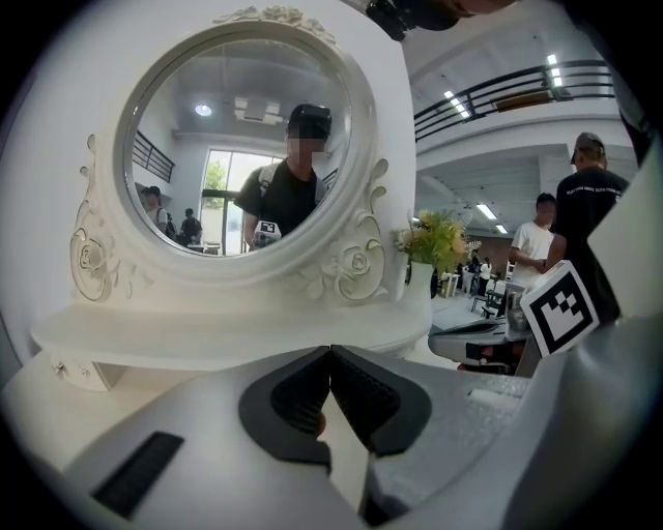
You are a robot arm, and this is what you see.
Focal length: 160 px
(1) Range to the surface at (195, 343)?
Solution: ~14.8cm
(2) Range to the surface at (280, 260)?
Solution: ~23.6cm
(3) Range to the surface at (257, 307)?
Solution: ~25.0cm
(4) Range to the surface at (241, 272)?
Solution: ~21.6cm
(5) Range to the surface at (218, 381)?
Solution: ~5.3cm
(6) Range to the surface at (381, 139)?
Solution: ~30.1cm
